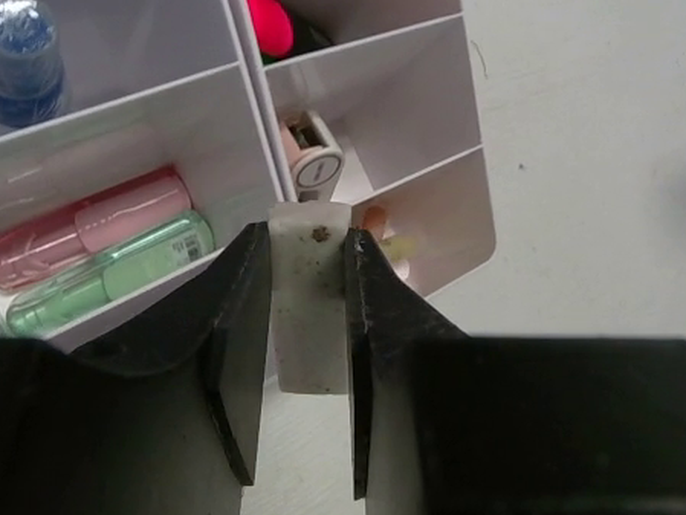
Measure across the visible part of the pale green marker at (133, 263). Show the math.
True span ≈ 8.6 cm
Edges: (9, 326), (208, 226)
Span in pixels = sqrt((208 - 9)^2 + (326 - 226)^2) = 223 px
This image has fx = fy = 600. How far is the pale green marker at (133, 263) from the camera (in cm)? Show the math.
Depth = focal length * true span / span in pixels = 600 * 8.6 / 223 = 23.1 cm
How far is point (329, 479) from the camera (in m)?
0.276
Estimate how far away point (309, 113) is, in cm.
25.8
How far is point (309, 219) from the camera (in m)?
0.141
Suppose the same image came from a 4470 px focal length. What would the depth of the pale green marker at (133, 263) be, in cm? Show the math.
Depth = focal length * true span / span in pixels = 4470 * 8.6 / 223 = 172.4 cm
